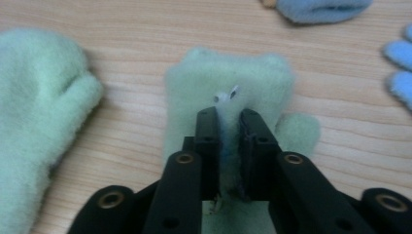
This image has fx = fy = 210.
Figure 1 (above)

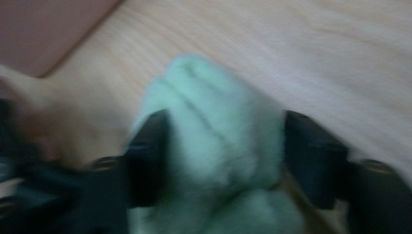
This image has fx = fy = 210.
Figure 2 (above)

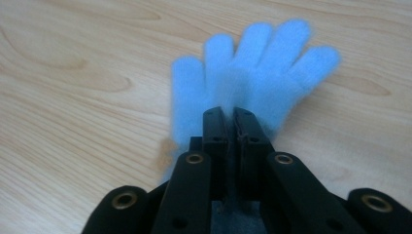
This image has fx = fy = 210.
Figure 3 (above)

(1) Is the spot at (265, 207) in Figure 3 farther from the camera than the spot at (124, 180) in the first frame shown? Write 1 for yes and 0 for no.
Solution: 0
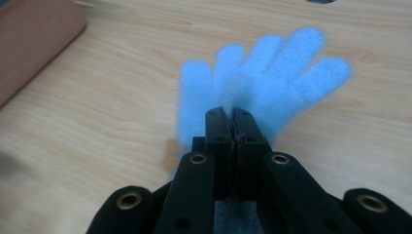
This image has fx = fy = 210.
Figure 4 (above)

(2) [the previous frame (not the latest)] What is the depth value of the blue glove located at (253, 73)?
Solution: Approx. 0.107 m.
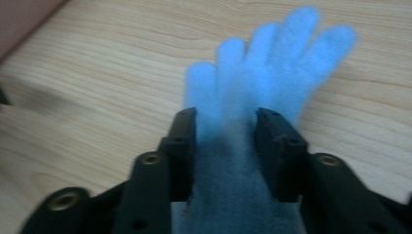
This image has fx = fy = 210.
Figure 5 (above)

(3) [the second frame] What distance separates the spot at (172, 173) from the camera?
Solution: Approx. 0.079 m.
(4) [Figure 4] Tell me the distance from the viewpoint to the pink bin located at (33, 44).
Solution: Approx. 0.243 m.
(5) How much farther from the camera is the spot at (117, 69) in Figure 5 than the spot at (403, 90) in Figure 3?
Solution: 0.034 m.
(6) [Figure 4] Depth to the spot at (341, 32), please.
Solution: Approx. 0.235 m.
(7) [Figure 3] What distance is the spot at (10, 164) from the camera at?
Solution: Approx. 0.118 m.
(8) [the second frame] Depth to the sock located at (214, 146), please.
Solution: Approx. 0.077 m.
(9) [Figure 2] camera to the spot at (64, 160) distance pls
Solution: Approx. 0.159 m.
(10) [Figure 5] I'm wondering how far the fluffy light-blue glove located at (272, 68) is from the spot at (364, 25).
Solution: Approx. 0.092 m.
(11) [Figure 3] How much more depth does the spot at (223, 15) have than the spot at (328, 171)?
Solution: Approx. 0.058 m.
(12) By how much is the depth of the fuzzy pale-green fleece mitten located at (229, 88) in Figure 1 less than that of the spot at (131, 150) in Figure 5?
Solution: 0.033 m.
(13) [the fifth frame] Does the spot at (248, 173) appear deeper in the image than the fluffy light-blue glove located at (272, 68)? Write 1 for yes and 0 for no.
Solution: 0
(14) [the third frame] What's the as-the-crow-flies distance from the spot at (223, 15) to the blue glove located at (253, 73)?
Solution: Approx. 0.080 m.
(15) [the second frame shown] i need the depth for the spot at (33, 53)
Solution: Approx. 0.186 m.
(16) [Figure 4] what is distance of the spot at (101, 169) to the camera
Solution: Approx. 0.185 m.
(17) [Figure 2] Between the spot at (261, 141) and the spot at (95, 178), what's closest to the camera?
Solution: The spot at (95, 178).
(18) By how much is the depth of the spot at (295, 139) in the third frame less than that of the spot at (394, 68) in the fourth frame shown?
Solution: 0.089 m.
